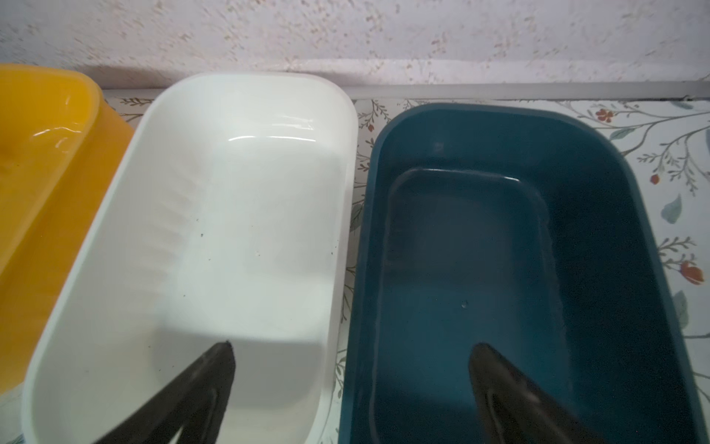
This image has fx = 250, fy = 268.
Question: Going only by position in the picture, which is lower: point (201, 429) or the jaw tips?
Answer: point (201, 429)

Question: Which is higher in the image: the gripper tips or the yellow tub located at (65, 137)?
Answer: the yellow tub located at (65, 137)

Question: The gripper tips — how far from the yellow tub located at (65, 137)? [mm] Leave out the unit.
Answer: 377

